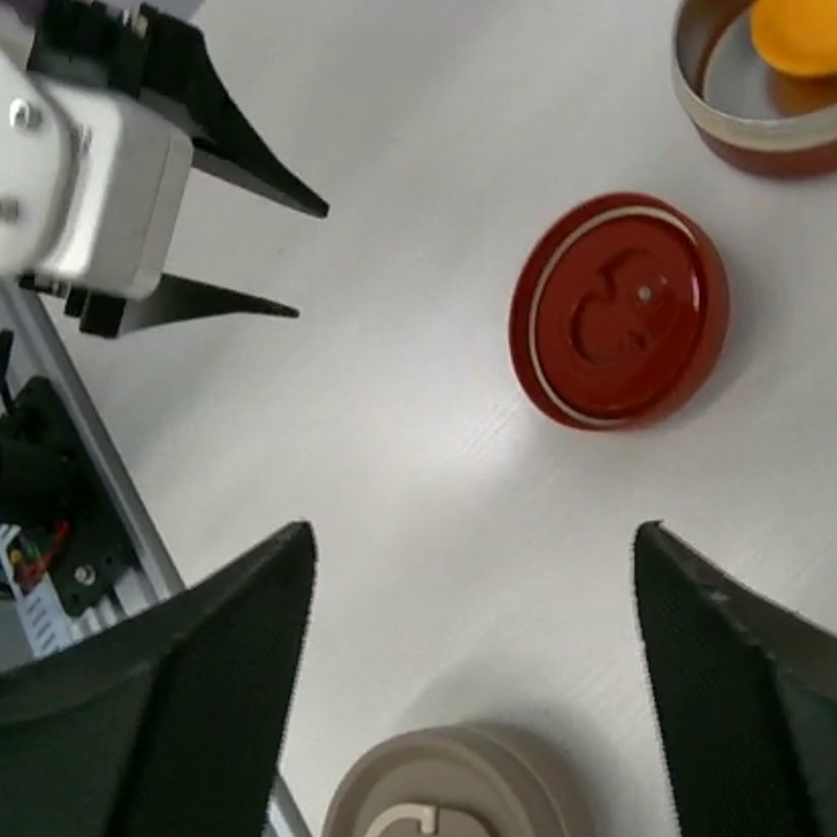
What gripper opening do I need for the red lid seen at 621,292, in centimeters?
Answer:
11.2 cm
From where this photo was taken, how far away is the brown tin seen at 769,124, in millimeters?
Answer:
343 mm
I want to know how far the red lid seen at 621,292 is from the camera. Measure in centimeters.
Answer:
39.2 cm
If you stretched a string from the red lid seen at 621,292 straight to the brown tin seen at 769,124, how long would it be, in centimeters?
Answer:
9.9 cm
